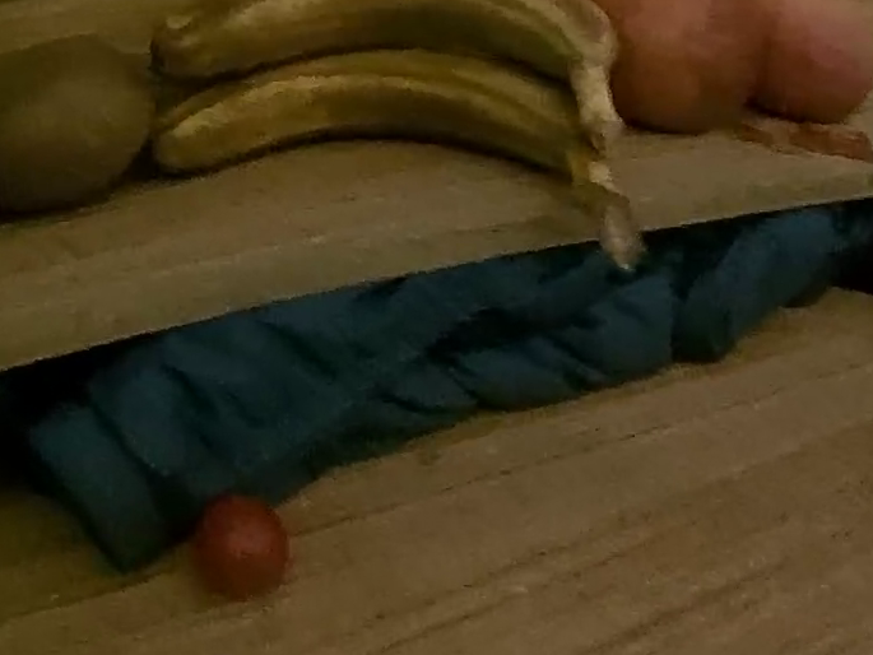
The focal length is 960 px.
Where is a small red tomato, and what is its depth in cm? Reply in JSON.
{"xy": [242, 546], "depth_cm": 22.5}
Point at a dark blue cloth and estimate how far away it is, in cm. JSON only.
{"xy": [256, 402], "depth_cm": 24.1}
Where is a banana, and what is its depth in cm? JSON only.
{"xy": [491, 108], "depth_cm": 29.1}
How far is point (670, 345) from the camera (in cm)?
33.6
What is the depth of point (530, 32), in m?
0.285
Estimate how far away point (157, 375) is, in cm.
22.7
